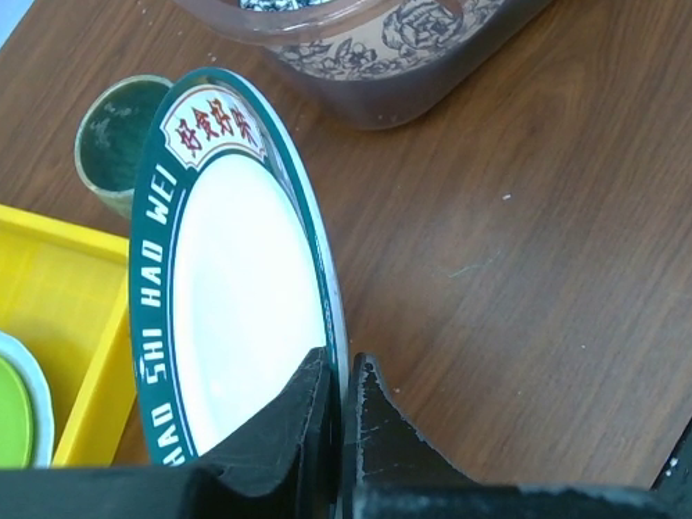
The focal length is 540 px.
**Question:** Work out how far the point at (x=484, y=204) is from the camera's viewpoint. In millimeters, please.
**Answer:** 372 millimeters

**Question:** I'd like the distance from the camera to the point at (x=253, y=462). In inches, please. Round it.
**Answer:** 3 inches

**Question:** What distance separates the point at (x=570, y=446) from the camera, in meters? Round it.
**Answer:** 0.32 meters

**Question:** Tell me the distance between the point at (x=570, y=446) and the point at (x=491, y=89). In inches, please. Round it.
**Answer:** 10 inches

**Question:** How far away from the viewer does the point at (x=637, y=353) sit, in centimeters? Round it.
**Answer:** 32 centimeters

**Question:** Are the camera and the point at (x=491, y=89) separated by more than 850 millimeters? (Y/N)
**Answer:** N

